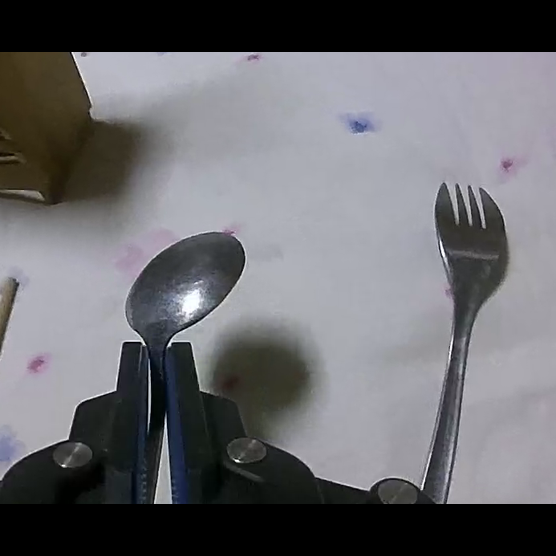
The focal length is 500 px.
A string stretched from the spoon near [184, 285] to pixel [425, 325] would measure 8.5 cm.
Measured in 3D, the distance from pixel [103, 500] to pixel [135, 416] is 2.1 cm.
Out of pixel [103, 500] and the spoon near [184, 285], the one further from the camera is the spoon near [184, 285].
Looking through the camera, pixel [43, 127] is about 19.8 cm away.
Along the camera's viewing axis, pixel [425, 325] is 16.5 cm out.
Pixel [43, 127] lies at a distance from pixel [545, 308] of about 22.2 cm.
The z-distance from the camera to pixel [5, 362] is 16.7 cm.
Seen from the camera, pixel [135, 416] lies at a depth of 9.1 cm.
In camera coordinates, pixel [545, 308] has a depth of 16.1 cm.
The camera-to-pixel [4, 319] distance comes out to 17.8 cm.
